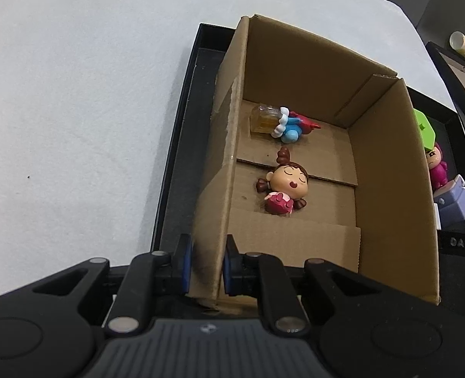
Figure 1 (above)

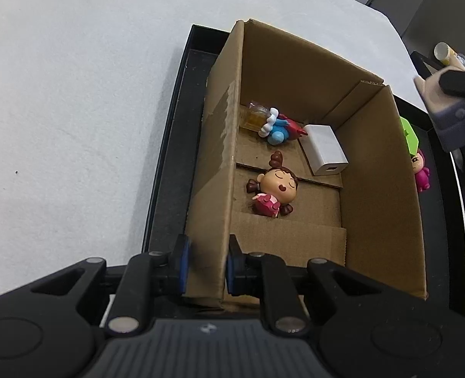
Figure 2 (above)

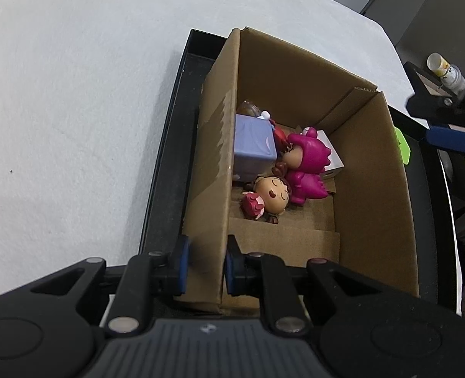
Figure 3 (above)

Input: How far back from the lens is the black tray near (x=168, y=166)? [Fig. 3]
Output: 22.3 cm.
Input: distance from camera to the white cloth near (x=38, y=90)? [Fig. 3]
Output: 20.6 cm.
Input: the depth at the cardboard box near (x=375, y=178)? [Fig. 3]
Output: 21.8 cm.
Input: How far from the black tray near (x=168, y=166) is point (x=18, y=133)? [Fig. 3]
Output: 13.4 cm.
